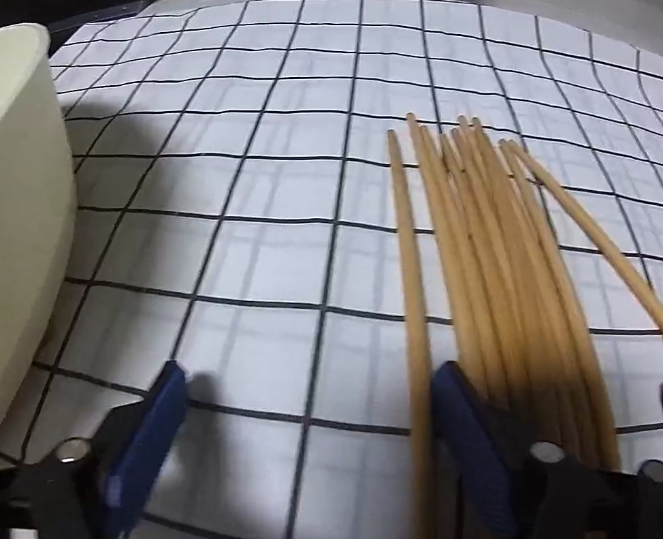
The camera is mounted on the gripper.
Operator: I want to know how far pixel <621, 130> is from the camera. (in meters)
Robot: 0.212
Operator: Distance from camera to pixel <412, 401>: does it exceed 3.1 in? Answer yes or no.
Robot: Yes.
